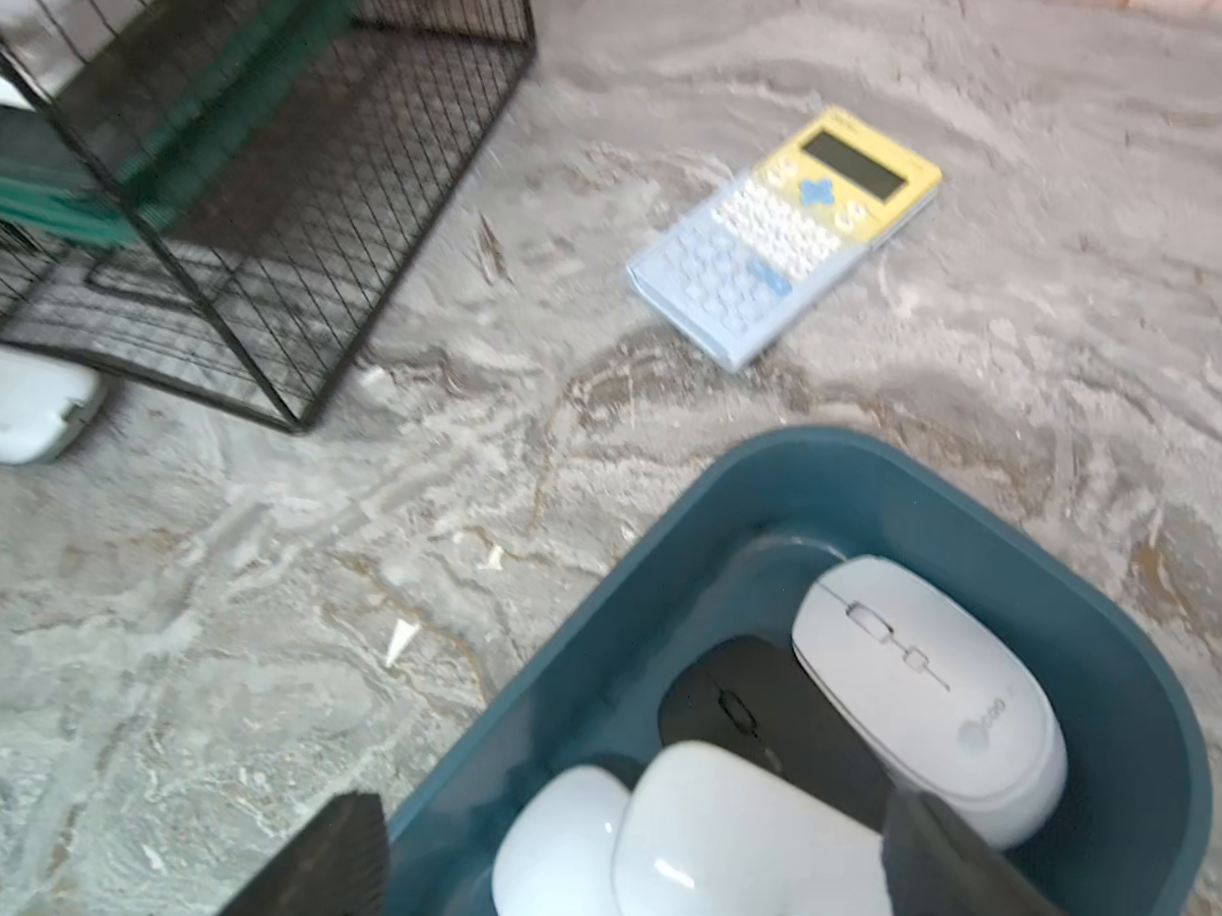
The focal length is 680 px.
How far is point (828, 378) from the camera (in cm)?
33.1
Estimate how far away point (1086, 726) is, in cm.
22.8
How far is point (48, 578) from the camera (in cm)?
31.5
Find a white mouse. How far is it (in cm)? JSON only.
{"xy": [913, 669], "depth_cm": 23.9}
